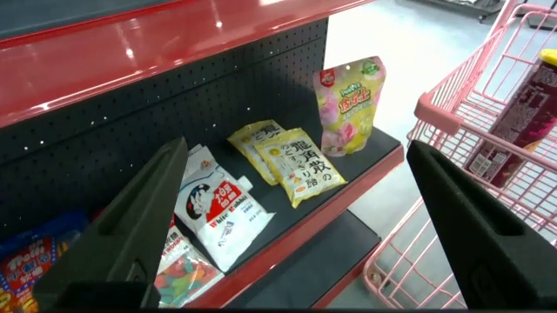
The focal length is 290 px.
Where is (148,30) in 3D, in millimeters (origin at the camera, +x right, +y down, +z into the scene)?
(-88, -86, 186)

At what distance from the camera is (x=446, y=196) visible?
107mm

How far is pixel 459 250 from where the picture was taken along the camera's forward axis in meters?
0.10

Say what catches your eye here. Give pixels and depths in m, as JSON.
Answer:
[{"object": "cart", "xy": [452, 122], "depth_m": 0.427}, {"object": "can", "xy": [526, 113], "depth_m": 0.408}]

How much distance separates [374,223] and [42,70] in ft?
3.62

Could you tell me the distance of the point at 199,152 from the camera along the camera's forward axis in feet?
1.94

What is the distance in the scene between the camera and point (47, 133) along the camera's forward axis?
462 mm

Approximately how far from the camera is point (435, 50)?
2.26 meters

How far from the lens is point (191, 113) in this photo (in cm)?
61.3

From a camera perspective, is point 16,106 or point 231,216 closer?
point 16,106

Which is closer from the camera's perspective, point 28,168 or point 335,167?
point 28,168

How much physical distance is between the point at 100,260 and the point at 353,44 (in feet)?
8.19

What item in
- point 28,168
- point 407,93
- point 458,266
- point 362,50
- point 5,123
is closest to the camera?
point 458,266

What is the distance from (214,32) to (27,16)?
115 millimetres

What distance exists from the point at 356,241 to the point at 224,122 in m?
0.56

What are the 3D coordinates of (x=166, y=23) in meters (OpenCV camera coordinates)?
(-0.078, -0.094, 0.192)

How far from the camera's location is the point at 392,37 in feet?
7.82

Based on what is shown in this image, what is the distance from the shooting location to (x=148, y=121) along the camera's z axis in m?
0.56
